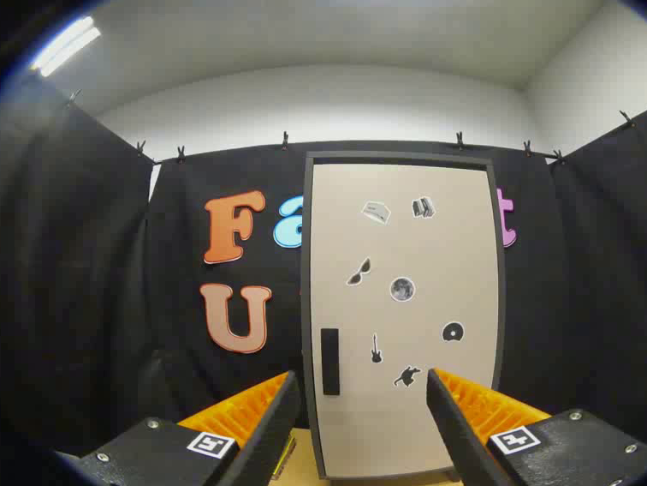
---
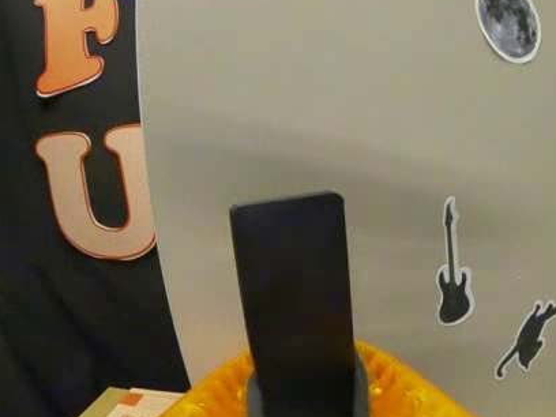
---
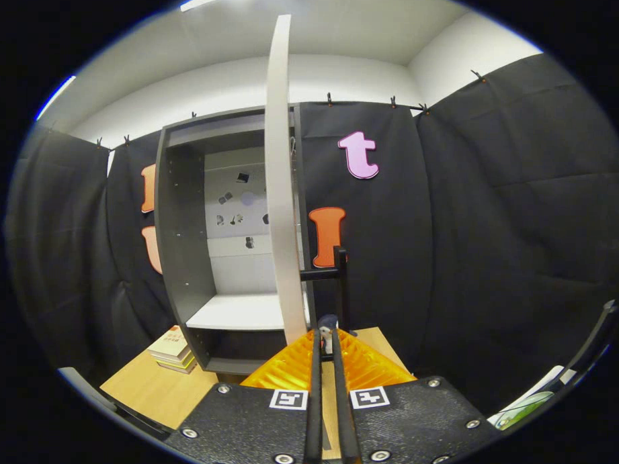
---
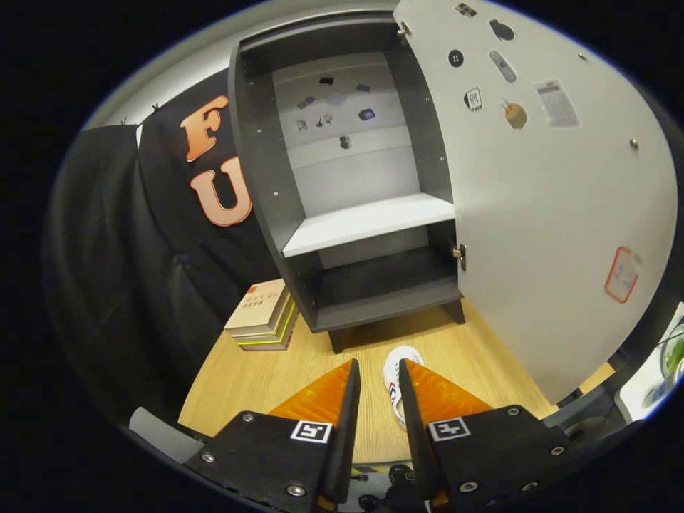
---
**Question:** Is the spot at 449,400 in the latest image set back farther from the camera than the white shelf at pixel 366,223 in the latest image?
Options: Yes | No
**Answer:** No

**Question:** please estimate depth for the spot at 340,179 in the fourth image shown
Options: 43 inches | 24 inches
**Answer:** 24 inches

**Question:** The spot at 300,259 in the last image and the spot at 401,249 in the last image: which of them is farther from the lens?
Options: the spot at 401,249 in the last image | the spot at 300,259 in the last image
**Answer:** the spot at 401,249 in the last image

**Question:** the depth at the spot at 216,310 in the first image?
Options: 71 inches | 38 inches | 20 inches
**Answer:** 38 inches

